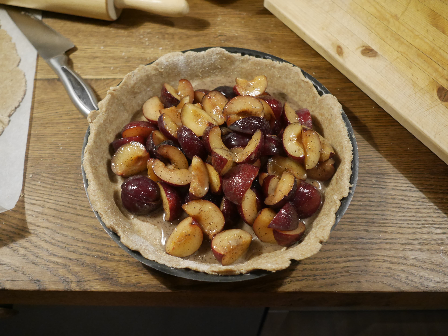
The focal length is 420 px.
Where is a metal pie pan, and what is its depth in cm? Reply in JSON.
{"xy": [256, 272], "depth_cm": 36.0}
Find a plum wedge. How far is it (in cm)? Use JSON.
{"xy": [206, 216], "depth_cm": 39.1}
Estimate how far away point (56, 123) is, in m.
0.523
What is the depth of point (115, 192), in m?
0.429
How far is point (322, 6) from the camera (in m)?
0.572
